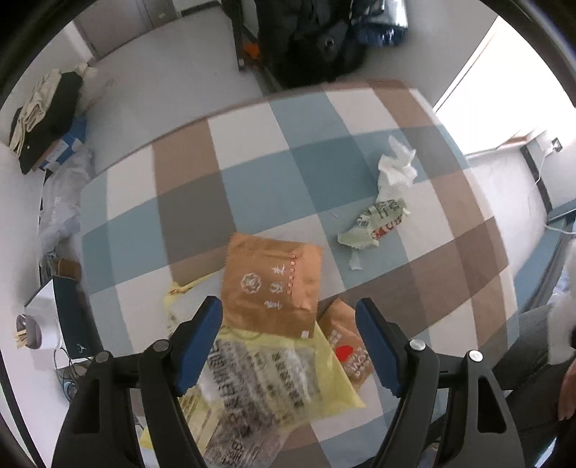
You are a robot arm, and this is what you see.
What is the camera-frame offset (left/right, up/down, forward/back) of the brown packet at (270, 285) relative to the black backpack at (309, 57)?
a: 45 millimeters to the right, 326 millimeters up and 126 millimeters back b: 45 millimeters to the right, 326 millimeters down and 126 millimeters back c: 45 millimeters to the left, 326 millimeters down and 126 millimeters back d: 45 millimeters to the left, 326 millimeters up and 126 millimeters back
c: 45 millimeters to the left, 326 millimeters down and 126 millimeters back
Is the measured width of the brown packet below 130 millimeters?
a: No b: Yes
b: Yes
